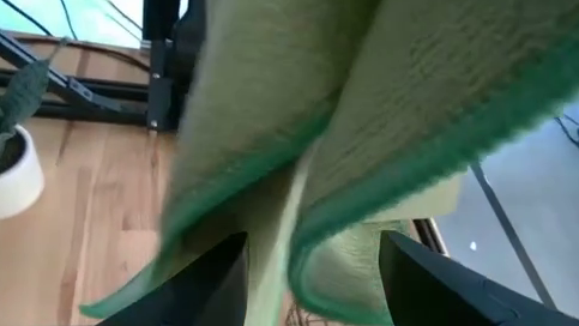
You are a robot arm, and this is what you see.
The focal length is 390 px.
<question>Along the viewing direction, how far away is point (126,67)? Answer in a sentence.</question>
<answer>Point (126,67) sits 0.666 m from the camera.</answer>
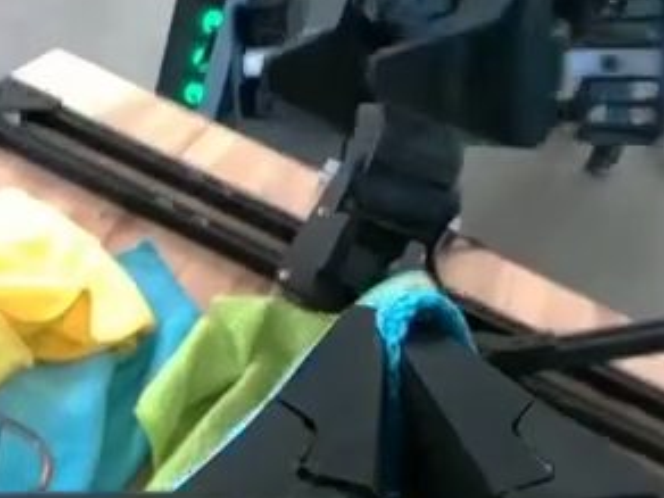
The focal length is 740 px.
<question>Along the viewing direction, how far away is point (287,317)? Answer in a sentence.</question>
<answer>Point (287,317) sits 0.572 m from the camera.</answer>
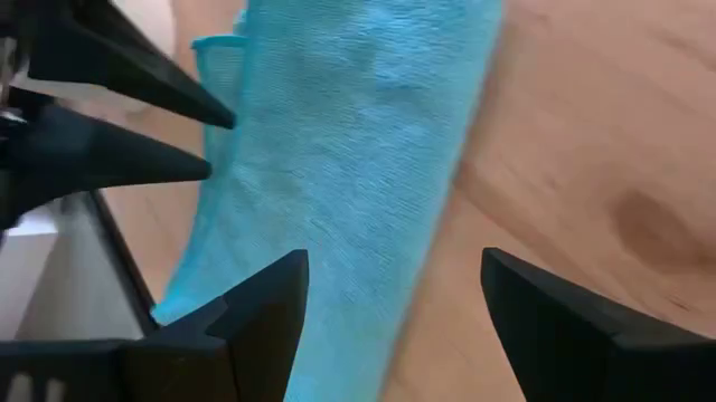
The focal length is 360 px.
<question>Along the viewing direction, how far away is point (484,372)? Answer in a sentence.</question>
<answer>Point (484,372) sits 0.141 m from the camera.</answer>
